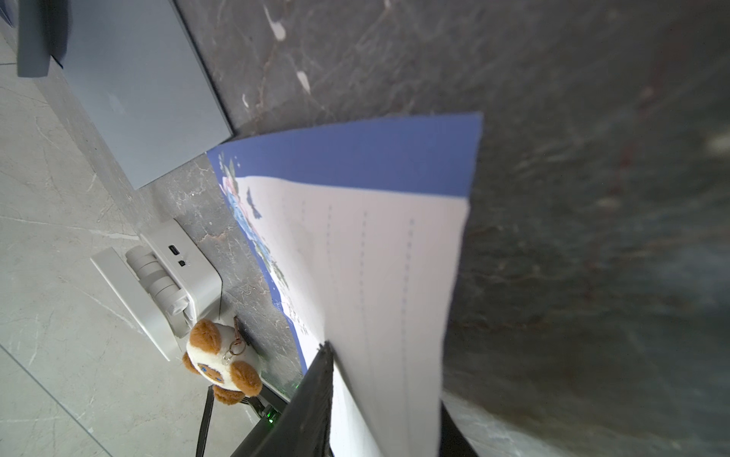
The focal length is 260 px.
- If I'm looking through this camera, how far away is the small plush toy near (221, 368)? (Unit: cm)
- 21.9cm
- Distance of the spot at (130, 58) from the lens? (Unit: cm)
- 12.1cm
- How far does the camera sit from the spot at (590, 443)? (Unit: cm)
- 6.8cm
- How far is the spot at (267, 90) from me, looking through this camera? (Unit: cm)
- 7.8cm
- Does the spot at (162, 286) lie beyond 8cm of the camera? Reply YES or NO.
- YES
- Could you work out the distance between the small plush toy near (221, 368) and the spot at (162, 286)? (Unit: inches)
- 3.3in
